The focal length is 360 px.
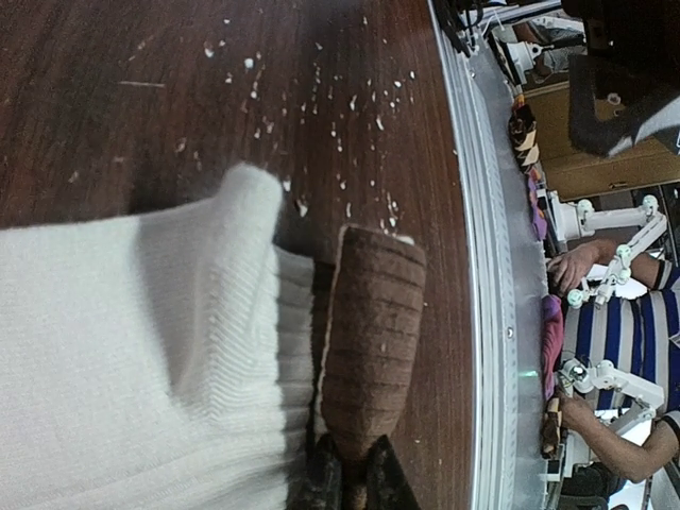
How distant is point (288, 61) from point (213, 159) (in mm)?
54

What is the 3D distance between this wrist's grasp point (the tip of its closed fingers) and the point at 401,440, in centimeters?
5.1

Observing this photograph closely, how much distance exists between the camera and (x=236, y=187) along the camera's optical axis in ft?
0.276

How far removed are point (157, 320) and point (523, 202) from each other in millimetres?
542

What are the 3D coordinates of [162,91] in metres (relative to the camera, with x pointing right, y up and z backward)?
(-0.045, 0.042, -0.071)

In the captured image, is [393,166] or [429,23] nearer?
[393,166]

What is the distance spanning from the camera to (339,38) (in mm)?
139

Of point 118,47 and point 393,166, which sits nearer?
point 118,47

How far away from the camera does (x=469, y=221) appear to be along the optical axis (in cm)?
24.8

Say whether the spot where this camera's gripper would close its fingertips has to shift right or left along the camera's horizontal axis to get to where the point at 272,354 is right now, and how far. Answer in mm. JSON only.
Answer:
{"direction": "left", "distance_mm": 20}

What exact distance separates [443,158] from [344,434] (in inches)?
7.54

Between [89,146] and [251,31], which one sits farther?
[251,31]

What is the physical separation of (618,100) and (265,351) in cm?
17.2

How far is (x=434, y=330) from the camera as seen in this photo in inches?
6.80

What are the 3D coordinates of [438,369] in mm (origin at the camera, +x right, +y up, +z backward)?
(45, -52, -172)

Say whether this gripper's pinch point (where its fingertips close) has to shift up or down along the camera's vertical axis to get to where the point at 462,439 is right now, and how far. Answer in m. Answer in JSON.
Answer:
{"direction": "down", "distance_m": 0.052}

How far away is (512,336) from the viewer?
0.998 feet

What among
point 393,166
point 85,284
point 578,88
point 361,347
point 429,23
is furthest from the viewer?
point 429,23

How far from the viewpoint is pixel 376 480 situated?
7.0cm

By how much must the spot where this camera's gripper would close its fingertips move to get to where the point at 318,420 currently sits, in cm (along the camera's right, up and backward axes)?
(-1.0, 0.9, -0.3)

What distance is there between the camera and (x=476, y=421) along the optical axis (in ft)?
0.703

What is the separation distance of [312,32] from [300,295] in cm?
10.6

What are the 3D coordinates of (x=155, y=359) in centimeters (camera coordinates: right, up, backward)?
(-3.9, -1.9, -6.3)

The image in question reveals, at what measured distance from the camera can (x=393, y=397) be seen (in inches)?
3.31

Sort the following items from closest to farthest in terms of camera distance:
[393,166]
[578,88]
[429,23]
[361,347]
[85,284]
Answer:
1. [85,284]
2. [361,347]
3. [578,88]
4. [393,166]
5. [429,23]

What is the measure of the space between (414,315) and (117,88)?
90mm

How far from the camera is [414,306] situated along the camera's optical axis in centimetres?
9.0
